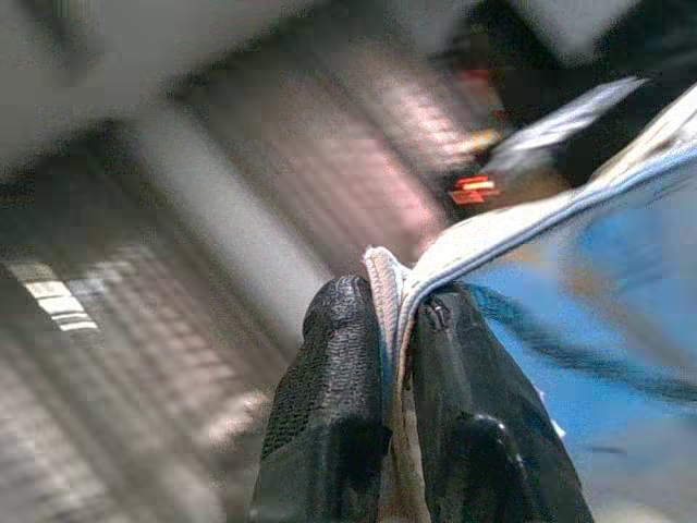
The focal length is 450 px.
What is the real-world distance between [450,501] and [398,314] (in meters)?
0.03

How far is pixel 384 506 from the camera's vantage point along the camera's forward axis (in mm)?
77

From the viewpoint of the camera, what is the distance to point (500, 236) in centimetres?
8.9

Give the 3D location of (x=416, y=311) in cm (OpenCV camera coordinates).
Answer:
(1.1, 0.9, 8.0)

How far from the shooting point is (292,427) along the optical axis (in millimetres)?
61

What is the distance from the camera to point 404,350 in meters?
0.08

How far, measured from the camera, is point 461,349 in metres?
0.07

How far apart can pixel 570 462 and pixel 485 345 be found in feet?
0.06

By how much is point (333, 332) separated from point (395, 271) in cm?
2.3

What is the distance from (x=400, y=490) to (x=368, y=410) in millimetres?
28

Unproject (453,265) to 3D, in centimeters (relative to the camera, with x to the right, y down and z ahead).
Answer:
(2.0, 0.1, 8.8)

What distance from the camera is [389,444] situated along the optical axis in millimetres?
79

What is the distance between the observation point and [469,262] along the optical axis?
0.09 m

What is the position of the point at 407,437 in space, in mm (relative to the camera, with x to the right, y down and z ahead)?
(10, 32, 79)

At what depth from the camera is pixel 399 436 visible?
8.0cm

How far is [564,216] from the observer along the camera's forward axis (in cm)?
8.9

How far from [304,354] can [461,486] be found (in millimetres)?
30
